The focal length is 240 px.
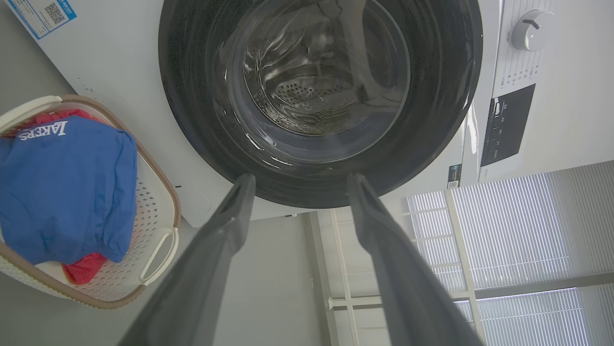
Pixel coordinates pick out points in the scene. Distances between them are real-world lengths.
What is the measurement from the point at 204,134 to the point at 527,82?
1.935ft

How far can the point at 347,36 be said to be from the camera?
384mm

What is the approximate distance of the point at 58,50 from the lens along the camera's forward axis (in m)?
0.393

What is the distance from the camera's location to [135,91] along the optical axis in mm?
435

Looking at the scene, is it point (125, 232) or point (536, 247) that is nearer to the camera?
point (125, 232)

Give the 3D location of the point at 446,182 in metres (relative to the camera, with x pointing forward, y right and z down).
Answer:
(0.532, 0.312, 0.021)

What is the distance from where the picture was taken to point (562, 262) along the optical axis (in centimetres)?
133.0

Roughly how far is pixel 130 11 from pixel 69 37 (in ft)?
0.460

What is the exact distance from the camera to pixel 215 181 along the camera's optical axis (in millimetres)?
570

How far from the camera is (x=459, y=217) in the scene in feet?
5.041

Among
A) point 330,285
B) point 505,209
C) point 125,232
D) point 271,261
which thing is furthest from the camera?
point 330,285

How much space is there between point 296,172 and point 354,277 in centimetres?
154.3

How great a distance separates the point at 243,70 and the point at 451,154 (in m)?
0.440

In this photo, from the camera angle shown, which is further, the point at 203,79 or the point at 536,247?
the point at 536,247

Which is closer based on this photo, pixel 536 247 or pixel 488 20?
pixel 488 20

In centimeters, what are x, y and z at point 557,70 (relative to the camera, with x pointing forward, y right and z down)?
(39.4, 44.3, -18.0)

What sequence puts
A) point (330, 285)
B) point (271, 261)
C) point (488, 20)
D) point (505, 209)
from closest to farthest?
point (488, 20) < point (271, 261) < point (505, 209) < point (330, 285)

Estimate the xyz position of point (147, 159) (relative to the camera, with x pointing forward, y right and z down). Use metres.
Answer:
(0.451, -0.310, -0.027)

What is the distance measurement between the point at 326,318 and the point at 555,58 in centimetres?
189.8

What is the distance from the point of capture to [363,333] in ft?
5.557

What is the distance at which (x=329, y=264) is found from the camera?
1884 millimetres

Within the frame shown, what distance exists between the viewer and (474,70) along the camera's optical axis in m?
0.346

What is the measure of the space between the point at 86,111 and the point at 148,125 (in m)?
0.122
